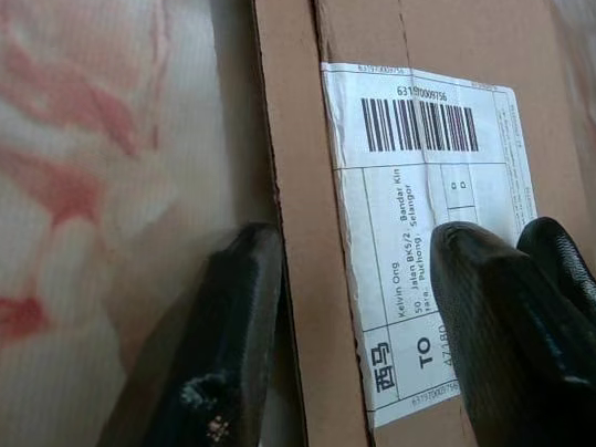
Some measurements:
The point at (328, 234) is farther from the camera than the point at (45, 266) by 3.4 cm.
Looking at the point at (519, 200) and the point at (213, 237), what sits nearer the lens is the point at (213, 237).
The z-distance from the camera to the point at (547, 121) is 20.2 cm.
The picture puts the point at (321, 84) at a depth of 11.7 cm.
